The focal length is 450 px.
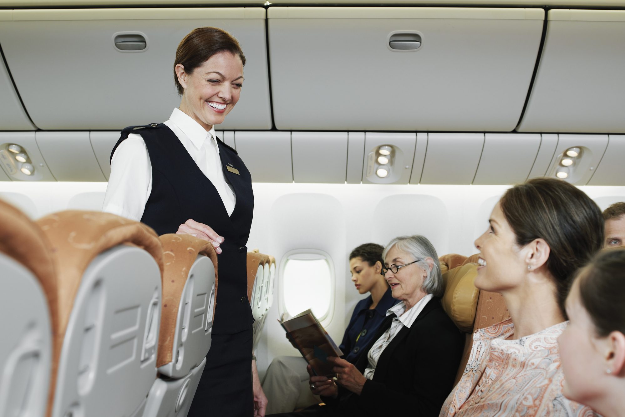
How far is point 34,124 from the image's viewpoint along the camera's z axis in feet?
12.8

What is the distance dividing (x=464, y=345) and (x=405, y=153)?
2190 millimetres

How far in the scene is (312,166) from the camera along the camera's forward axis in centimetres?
429

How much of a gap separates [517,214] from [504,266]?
0.18 m

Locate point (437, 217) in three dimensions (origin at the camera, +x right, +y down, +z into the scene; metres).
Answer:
(1.40, 0.10, 5.06)

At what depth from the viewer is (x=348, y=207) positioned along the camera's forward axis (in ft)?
16.6

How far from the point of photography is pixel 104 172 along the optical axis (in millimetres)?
4387

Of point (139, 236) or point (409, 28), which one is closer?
point (139, 236)

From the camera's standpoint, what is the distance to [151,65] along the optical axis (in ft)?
11.0

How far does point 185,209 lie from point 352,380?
66.9 inches

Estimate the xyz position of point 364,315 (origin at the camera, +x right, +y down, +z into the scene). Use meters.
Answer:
(0.47, 0.97, 4.09)

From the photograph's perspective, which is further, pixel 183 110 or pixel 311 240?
pixel 311 240

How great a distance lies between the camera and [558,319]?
140 cm

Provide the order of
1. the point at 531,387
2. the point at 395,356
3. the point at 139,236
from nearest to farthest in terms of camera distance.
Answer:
1. the point at 139,236
2. the point at 531,387
3. the point at 395,356

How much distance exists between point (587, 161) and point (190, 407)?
418 cm

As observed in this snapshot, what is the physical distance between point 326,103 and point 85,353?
3302mm

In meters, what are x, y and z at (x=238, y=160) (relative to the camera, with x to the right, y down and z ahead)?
(-0.31, -0.20, 1.91)

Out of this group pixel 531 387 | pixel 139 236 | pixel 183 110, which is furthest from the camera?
pixel 183 110

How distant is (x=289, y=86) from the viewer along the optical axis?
3.50 m

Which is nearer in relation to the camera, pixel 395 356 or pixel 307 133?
pixel 395 356

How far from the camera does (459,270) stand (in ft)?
8.29

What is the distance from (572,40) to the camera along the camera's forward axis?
318cm

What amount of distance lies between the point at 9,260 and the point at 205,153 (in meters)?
1.33
